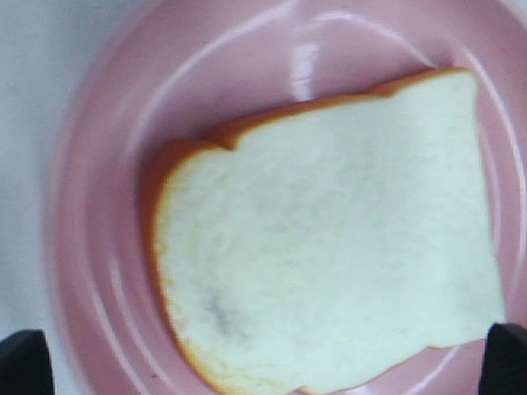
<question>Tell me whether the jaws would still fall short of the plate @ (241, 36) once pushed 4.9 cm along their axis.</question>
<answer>yes</answer>
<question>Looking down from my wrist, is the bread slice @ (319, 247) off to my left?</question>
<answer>no</answer>
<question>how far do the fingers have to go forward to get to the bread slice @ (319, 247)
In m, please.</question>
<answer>roughly 0.080 m</answer>
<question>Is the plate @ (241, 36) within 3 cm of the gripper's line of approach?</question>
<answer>no</answer>
